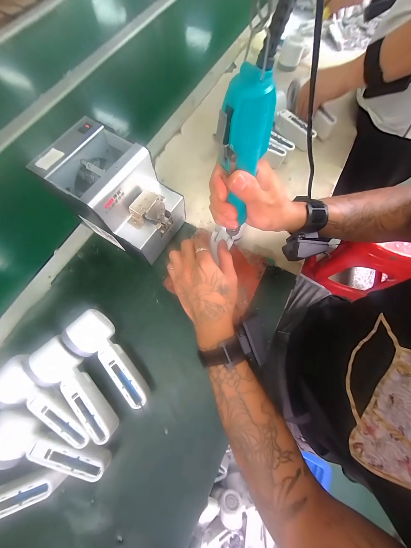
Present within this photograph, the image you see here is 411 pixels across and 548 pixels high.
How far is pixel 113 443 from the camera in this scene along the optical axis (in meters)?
0.294

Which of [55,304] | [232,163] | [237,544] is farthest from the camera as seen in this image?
[237,544]

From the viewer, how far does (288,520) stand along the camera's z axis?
19.8 cm

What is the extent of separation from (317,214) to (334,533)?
34.5cm

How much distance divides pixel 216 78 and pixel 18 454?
2.996 ft

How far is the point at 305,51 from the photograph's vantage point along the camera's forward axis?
0.556m

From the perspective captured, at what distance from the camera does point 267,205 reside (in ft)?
0.757

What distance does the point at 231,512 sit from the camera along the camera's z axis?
19.11 inches

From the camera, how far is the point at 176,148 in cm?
46.1

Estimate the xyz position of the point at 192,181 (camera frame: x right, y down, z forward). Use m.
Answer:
(-0.031, -0.214, 0.448)

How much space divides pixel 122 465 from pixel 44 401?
0.147m

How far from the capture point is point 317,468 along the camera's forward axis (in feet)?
1.654

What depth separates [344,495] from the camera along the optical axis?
0.350 meters

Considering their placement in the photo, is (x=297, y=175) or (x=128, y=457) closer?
(x=128, y=457)

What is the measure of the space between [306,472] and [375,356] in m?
0.216

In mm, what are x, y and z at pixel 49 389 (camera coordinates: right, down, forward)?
(-226, 168, 281)

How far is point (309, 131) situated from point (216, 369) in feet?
1.034

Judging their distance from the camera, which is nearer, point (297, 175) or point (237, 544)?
point (297, 175)

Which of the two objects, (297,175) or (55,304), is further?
(297,175)

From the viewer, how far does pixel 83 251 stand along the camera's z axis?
0.382 metres

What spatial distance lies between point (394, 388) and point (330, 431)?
0.199m

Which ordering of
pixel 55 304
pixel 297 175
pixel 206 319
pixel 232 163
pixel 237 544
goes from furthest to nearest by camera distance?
pixel 237 544 → pixel 297 175 → pixel 55 304 → pixel 206 319 → pixel 232 163

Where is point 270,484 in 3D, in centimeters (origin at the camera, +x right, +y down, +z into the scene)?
(7.1, 23.1, 21.3)
